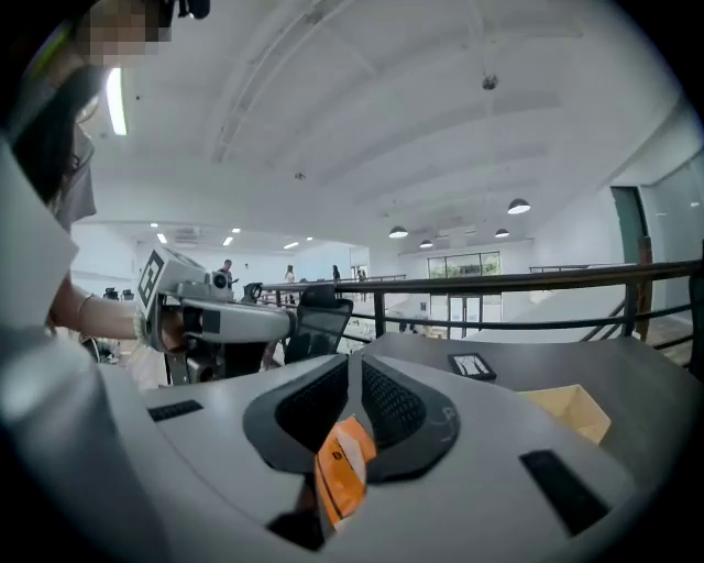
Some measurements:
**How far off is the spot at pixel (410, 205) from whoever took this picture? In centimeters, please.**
462.2cm, roughly.

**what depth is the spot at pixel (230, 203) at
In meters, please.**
It's roughly 2.933m from the lens.

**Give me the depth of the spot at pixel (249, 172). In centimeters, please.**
Approximately 281.1cm.

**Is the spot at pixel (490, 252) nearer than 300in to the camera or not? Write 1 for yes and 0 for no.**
1

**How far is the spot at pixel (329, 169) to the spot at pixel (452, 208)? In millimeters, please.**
About 3838mm.

